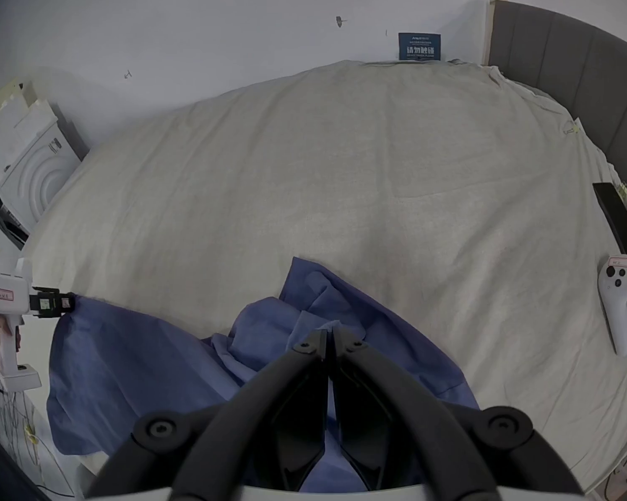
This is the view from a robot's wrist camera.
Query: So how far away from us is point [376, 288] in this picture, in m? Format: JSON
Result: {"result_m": 0.230}
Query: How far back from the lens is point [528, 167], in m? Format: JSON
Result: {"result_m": 0.253}
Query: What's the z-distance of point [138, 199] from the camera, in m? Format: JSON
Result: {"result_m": 0.418}
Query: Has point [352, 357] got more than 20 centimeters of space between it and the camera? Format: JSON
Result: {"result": false}
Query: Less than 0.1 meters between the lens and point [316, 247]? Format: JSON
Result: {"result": false}
